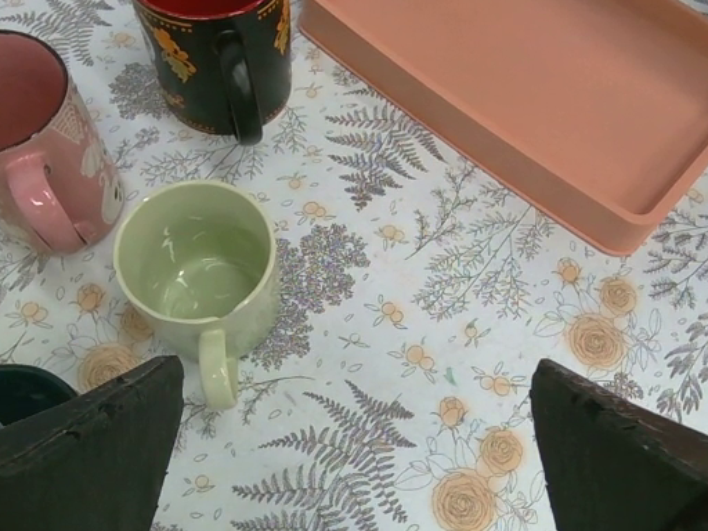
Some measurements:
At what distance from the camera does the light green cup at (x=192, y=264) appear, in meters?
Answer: 0.402 m.
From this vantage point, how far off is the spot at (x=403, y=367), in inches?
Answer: 15.4 in.
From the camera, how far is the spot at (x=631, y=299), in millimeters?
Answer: 424 mm.
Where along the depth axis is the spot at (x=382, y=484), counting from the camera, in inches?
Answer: 14.0 in.
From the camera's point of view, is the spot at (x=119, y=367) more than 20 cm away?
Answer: Yes.
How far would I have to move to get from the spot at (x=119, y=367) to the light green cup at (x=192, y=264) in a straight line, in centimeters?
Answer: 8.1 cm.
